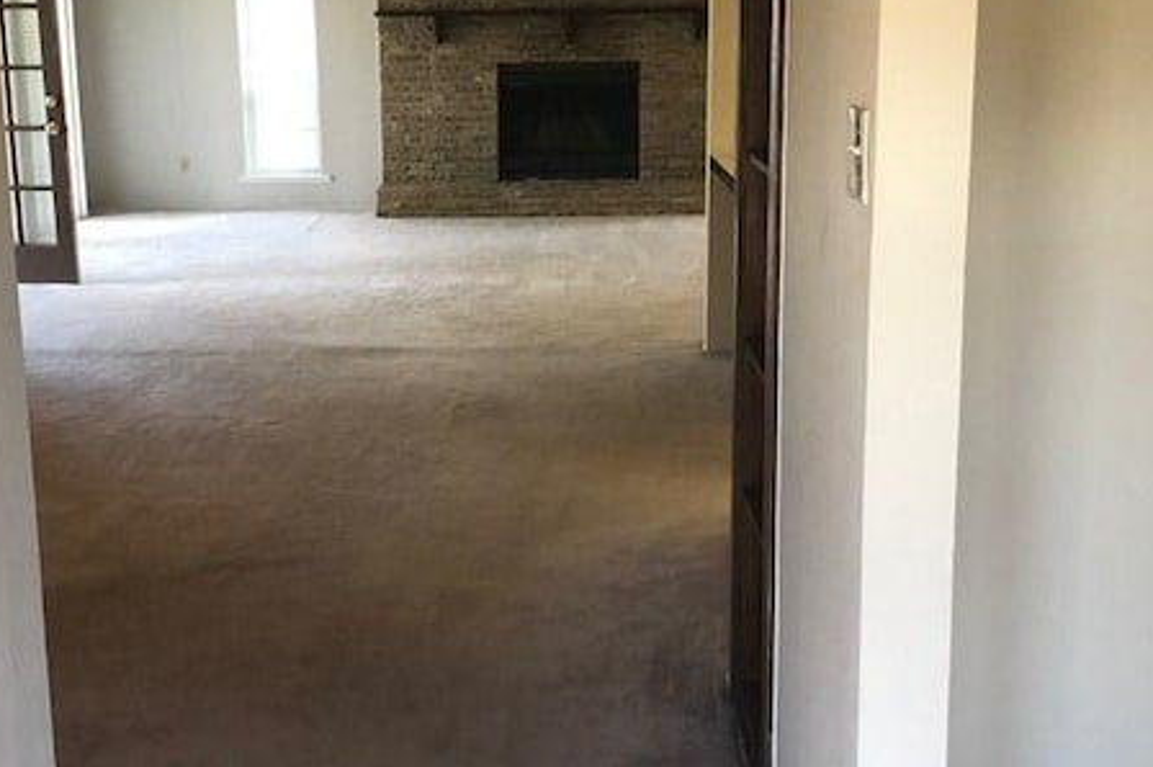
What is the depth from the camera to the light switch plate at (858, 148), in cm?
221.9
